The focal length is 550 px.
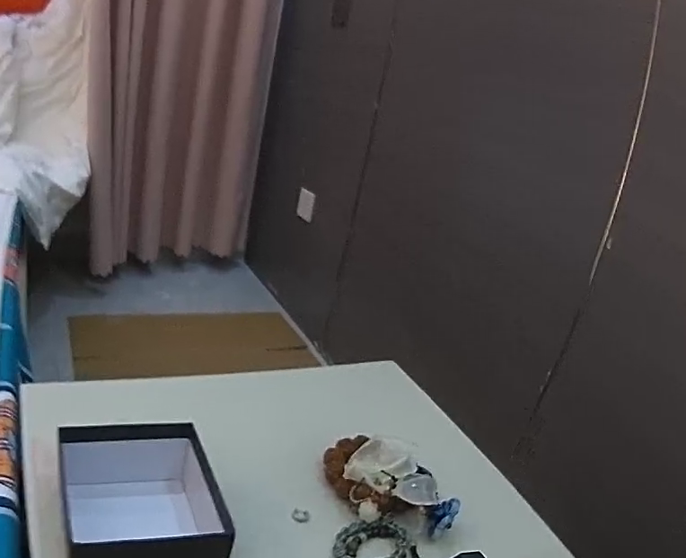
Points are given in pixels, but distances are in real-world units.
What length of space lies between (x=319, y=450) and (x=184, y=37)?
1.58 metres

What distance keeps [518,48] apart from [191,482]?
0.98 m

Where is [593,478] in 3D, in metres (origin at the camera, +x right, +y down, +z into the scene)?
(0.432, 0.296, 0.810)

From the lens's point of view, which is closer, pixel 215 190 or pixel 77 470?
pixel 77 470

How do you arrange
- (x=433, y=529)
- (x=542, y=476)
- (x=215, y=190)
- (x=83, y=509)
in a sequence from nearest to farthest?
(x=83, y=509), (x=433, y=529), (x=542, y=476), (x=215, y=190)

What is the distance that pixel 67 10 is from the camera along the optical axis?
1720 mm

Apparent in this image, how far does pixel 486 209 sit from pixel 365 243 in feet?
1.44

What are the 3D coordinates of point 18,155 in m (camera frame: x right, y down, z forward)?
(-0.866, -0.384, 1.326)

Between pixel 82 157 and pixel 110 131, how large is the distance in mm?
156

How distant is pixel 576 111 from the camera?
0.88 meters

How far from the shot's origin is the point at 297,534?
398 millimetres

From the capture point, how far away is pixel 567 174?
906 millimetres

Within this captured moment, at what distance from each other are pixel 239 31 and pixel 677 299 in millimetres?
1575

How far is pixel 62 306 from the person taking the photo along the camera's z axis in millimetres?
1533

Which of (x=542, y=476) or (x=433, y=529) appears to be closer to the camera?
(x=433, y=529)

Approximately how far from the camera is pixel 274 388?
0.59 meters

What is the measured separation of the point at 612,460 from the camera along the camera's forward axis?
0.79 meters

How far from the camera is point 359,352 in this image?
1.46 metres

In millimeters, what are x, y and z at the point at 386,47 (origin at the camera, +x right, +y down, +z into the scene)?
(141, -608, 1367)

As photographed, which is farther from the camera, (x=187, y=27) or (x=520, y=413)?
(x=187, y=27)

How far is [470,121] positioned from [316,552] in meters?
0.96

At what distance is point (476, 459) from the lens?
55.1 centimetres

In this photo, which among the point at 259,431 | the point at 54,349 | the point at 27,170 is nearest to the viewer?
the point at 259,431
